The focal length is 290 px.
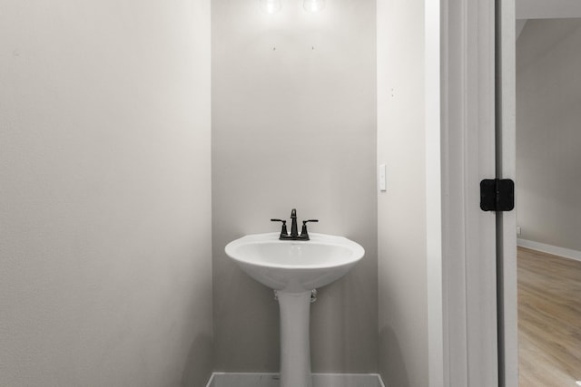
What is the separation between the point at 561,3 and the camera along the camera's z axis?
2609 millimetres

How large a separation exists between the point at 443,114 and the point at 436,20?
10.4 inches

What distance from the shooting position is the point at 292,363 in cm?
127

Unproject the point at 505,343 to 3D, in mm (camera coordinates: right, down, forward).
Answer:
(551, 387, 744)

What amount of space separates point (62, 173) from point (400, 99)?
115 centimetres

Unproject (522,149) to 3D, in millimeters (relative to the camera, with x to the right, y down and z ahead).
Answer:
(3833, -720, 4785)

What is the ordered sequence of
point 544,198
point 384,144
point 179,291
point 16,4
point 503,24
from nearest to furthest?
point 16,4
point 503,24
point 179,291
point 384,144
point 544,198

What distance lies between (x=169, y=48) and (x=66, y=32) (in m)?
0.53

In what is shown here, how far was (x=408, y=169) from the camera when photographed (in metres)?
1.11

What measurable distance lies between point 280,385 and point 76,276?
3.36 feet

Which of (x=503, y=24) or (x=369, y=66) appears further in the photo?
(x=369, y=66)

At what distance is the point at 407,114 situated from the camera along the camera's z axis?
1109mm

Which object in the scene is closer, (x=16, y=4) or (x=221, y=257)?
(x=16, y=4)

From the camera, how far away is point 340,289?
5.05 feet

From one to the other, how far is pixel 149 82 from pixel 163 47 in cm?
20

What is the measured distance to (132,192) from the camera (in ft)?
2.80

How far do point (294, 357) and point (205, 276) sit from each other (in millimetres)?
576

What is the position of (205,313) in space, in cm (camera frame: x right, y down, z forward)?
(-43, 61, 147)

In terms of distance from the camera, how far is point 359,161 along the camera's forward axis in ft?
5.10

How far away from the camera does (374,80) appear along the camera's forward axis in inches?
61.6

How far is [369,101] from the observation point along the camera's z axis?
1.56 meters

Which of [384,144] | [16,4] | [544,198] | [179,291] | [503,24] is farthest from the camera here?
[544,198]
